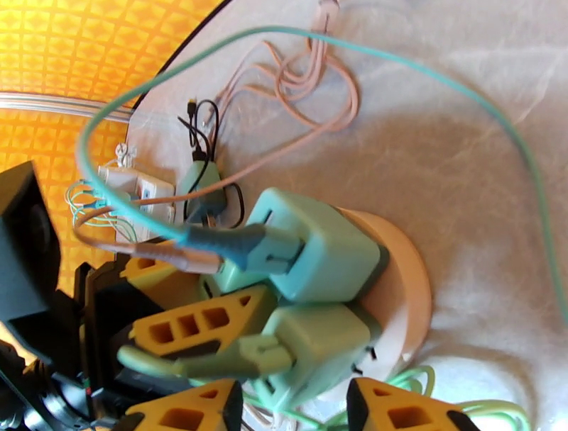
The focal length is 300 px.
After a pan to centre the round beige socket at (406, 283) that goes twice as far as needed, on which side of centre does the round beige socket at (406, 283) end up, left or right?
(A) right
(B) left
(B)
With x growing to the right, is centre_x minus the round beige socket at (406, 283)'s x less than zero?
(A) no
(B) yes
(B)
